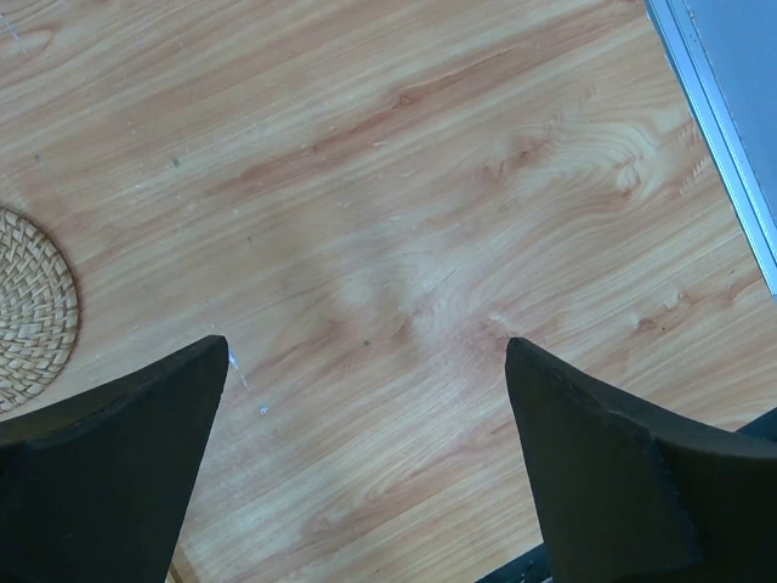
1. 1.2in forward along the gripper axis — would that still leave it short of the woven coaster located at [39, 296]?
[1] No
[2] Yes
[2] Yes
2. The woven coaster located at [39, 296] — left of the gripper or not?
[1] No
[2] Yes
[2] Yes
